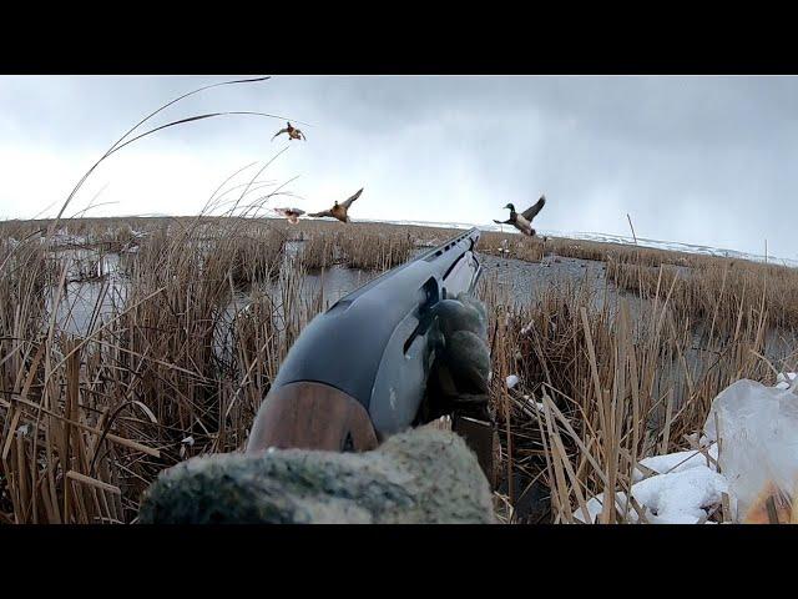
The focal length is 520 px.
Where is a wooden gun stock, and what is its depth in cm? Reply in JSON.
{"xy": [312, 421], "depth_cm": 18.6}
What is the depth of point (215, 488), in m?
0.141
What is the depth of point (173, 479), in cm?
14.4
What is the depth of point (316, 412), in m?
0.188
